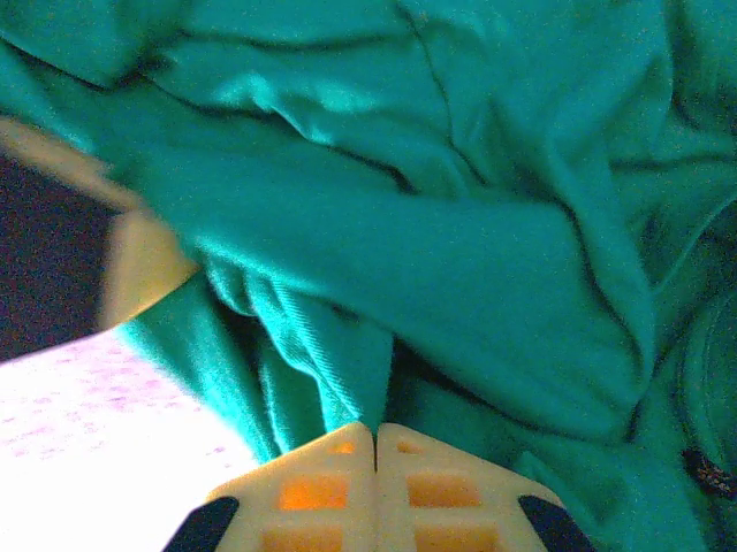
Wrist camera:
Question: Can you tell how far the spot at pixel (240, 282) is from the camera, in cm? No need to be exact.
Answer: 14

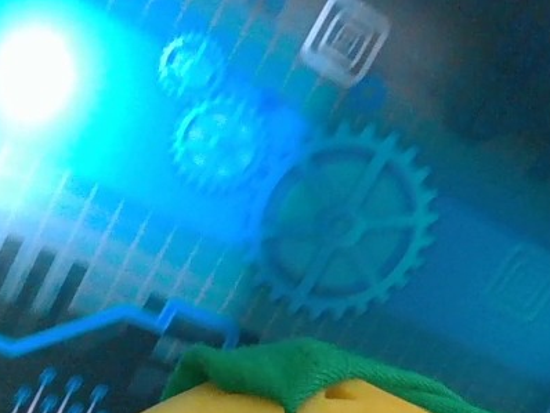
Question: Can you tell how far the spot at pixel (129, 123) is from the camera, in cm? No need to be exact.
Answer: 66

